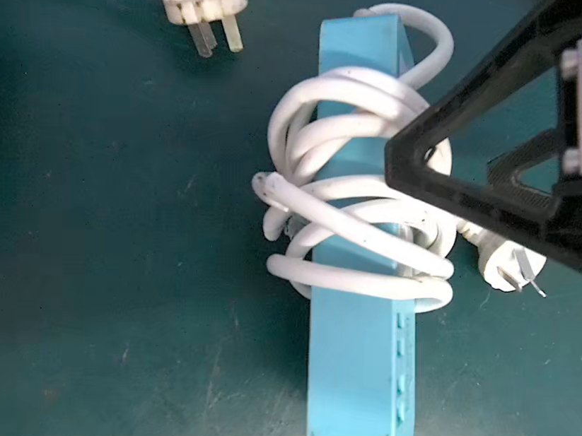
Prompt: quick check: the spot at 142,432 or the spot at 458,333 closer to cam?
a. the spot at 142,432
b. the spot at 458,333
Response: a

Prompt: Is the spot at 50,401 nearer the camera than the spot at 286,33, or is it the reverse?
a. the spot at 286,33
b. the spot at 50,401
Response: b

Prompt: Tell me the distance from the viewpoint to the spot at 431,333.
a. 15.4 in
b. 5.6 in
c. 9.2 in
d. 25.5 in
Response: c

